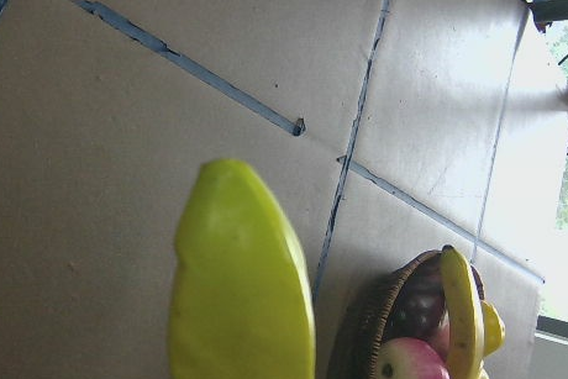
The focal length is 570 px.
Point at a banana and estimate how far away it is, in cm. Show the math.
Pixel: (467, 332)
Edge pixels: (450, 325), (483, 323)
Size in pixels = sqrt((483 - 450)^2 + (325 - 323)^2) = 33 px
Physical size ≈ 3.7 cm
Distance = focal length * physical size / size in pixels = 570 * 3.7 / 33 = 63.9 cm
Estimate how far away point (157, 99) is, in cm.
41.6
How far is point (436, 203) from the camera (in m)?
0.758
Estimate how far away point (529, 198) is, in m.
1.035
